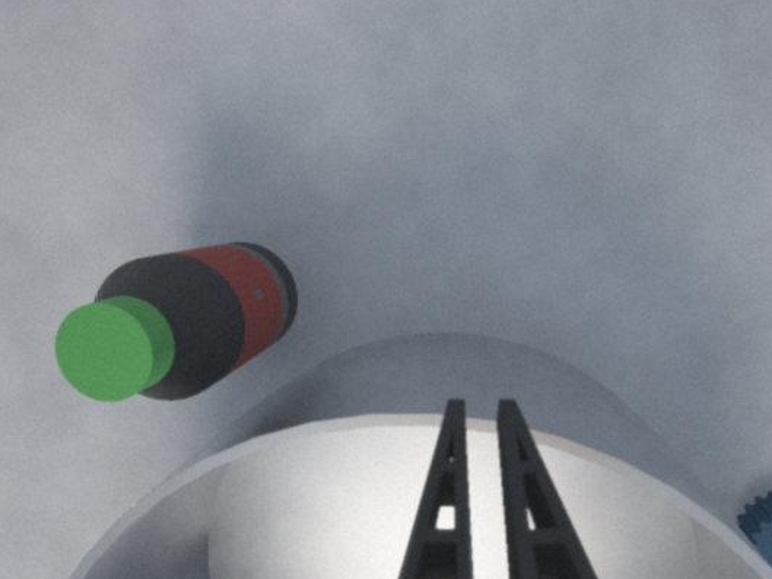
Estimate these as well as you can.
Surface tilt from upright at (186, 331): 31 degrees
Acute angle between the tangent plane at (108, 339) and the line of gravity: 90 degrees
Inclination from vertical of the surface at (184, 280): 31 degrees
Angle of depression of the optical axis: 78 degrees
